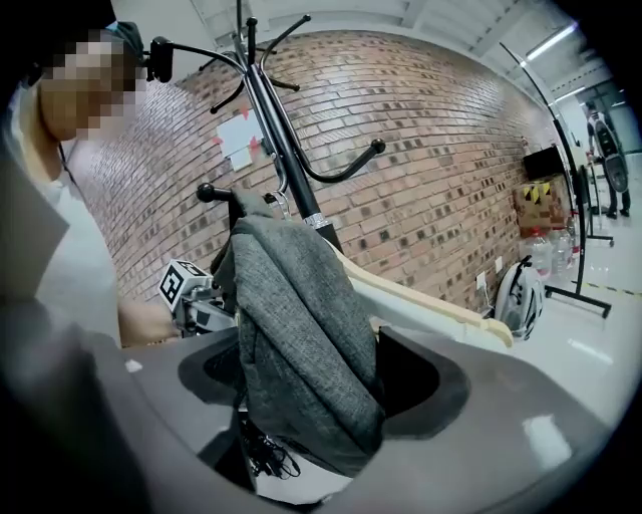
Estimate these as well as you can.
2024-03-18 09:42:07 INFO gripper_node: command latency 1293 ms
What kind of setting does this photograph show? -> It shows an indoor room with a brick-patterned wall and a glossy, pale floor.
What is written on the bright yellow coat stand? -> The coat stand is black, not yellow.
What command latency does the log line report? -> 1293 ms
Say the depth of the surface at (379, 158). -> roughly 22.6 inches
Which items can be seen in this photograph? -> Visible items include a coat stand, a dark grey fabric item, a person, a cube with a black-and-white marker, a bag, clear bottles and a cardboard box.
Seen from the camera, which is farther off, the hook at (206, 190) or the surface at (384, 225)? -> the surface at (384, 225)
